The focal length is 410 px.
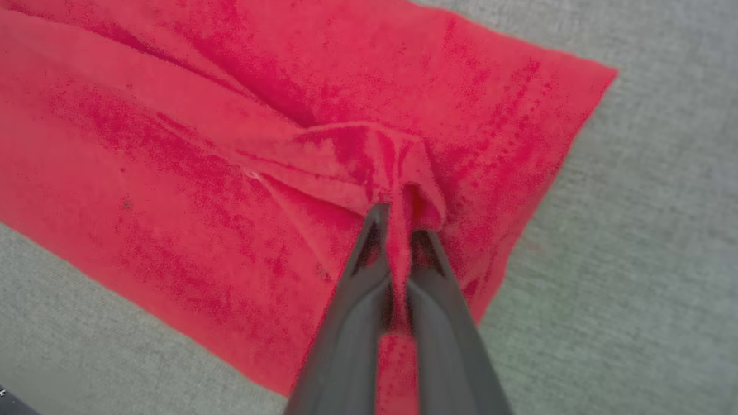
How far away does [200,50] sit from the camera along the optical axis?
134 mm

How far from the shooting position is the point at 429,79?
11.9 centimetres

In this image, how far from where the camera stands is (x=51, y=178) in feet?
0.490

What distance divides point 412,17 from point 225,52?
0.062 meters

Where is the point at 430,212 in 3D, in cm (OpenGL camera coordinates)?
(1.7, -0.1, -11.1)

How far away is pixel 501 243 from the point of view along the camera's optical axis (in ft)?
0.378

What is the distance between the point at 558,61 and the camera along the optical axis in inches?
4.37

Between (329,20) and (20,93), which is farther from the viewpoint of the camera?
(20,93)

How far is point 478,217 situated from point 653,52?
0.070 meters

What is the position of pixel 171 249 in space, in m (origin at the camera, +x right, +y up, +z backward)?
(-0.067, -0.014, -0.140)

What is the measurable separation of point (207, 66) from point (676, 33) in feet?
0.473

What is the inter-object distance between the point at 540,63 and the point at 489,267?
61mm

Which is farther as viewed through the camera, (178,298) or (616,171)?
(178,298)

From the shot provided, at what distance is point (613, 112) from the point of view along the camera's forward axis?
0.361 feet

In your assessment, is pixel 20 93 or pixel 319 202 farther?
pixel 20 93

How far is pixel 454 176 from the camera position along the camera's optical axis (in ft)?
0.380

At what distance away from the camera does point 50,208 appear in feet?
0.494

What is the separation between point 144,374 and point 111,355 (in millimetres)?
15

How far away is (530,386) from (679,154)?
7.9 centimetres

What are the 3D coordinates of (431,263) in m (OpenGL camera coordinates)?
(0.014, -0.012, -0.089)

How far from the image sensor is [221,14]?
0.132 m
